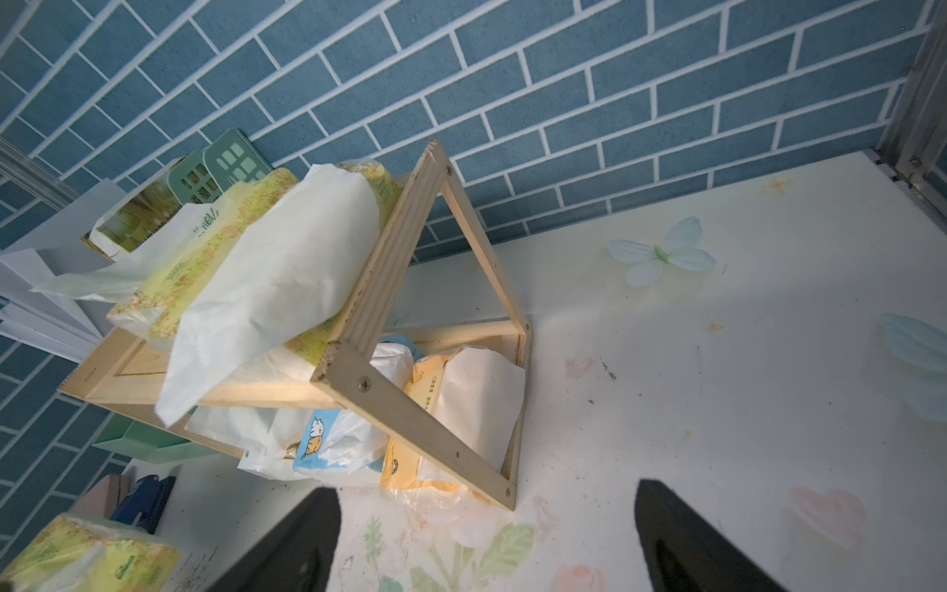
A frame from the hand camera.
In the end effector's frame, what displacement reaches the white tissue sheet at column 281, row 284? Round it. Answer: Left: 0.08 metres, up: 0.03 metres, forward: 0.06 metres.
